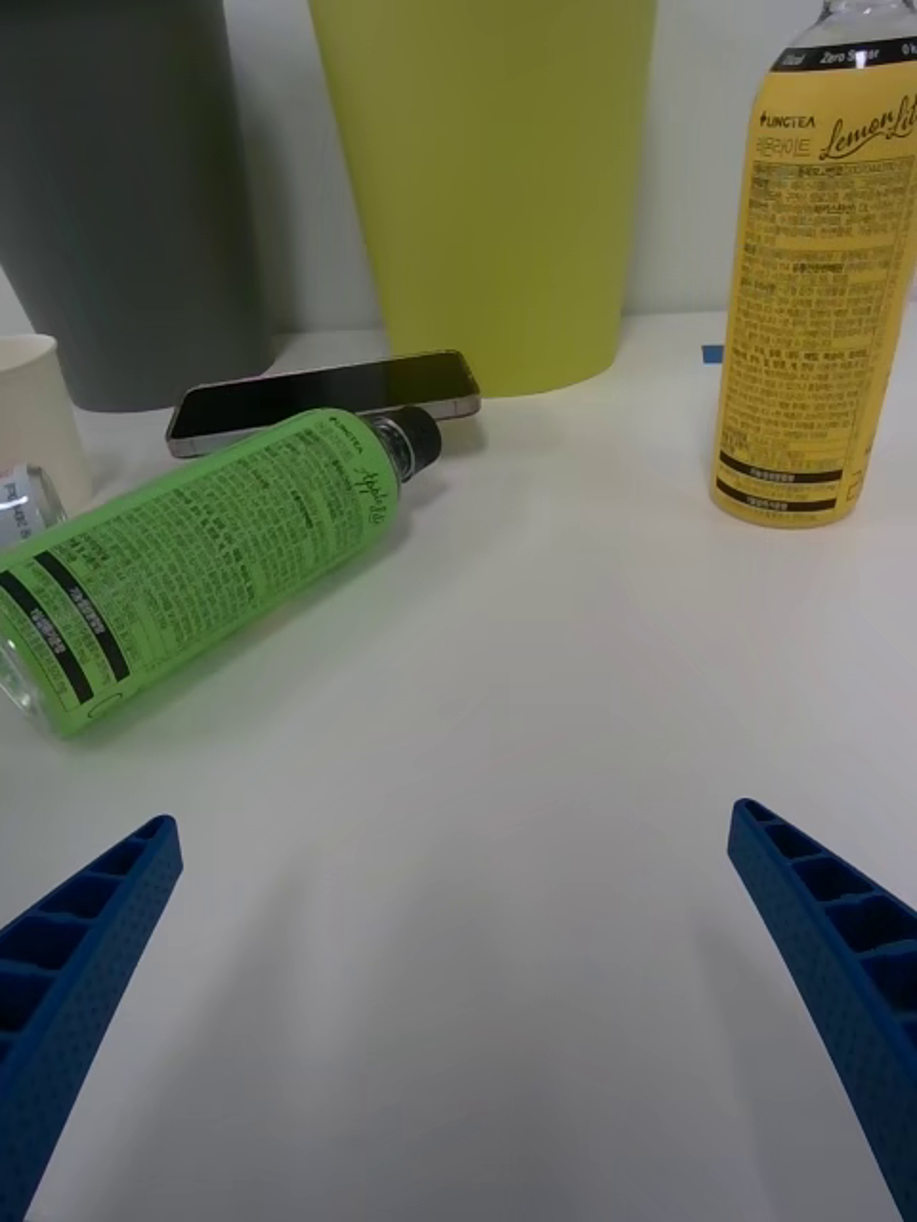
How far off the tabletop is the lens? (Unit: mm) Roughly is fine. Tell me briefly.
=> The camera is at 175 mm.
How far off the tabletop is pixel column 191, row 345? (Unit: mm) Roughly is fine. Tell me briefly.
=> Its height is 36 mm.
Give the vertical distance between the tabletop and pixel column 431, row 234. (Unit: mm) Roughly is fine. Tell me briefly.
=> It's 98 mm up.
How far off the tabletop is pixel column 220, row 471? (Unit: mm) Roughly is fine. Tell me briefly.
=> Its height is 62 mm.
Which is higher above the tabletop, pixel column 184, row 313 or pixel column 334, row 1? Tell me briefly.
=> Pixel column 334, row 1 is higher.
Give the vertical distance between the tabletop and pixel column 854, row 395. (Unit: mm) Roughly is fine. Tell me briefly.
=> Its height is 59 mm.
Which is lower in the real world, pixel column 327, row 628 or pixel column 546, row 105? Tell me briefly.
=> Pixel column 327, row 628 is lower.
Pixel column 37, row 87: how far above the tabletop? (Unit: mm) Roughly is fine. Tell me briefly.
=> Its height is 186 mm.
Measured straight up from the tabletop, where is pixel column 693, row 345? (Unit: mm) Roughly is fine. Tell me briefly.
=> It's 0 mm up.
